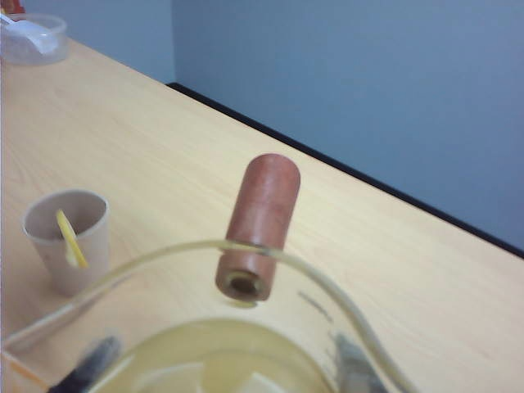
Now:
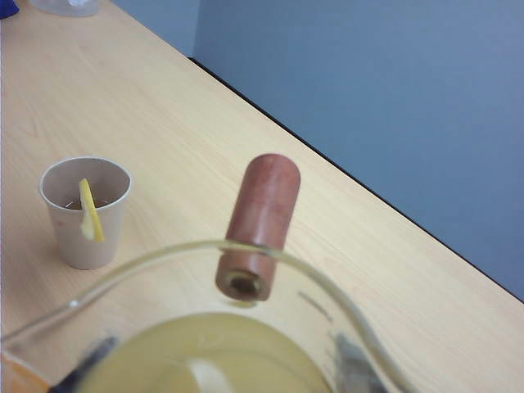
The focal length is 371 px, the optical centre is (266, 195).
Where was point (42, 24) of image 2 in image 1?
[18, 76]
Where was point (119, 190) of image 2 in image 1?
[97, 216]
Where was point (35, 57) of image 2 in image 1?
[14, 109]
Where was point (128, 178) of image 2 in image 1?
[105, 203]
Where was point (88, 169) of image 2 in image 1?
[66, 201]
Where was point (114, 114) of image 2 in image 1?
[95, 148]
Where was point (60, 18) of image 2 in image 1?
[35, 68]
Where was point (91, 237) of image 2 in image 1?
[75, 264]
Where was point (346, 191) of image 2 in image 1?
[331, 183]
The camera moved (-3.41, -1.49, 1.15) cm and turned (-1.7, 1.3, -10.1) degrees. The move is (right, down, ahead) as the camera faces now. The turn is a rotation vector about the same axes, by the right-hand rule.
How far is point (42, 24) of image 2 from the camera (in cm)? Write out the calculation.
Match in image 1: (18, 76)
Lens distortion: small
With the camera's turn undone = (18, 76) rotated by (1.7, -1.3, 10.1) degrees = (29, 18)
Parallax in x = 29 − 42 = -13 px
Pixels from centre = 29 − 266 = -237 px
Depth = (focal length × move right − pixels from centre × move ahead) ÷ parallax = (371 × (-3.41) − (-237) × 1.15) ÷ (-13) = (-1265.11 − (-272.55)) ÷ (-13) = -992.56 ÷ (-13) = 76.4 cm
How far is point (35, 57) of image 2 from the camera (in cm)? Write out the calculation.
Match in image 1: (14, 109)
Lens distortion: small
With the camera's turn undone = (14, 109) rotated by (1.7, -1.3, 10.1) degrees = (20, 51)
Parallax in x = 20 − 35 = -15 px
Pixels from centre = 20 − 266 = -246 px
Depth = (focal length × move right − pixels from centre × move ahead) ÷ parallax = (371 × (-3.41) − (-246) × 1.15) ÷ (-15) = (-1265.11 − (-282.9)) ÷ (-15) = -982.21 ÷ (-15) = 65.5 cm
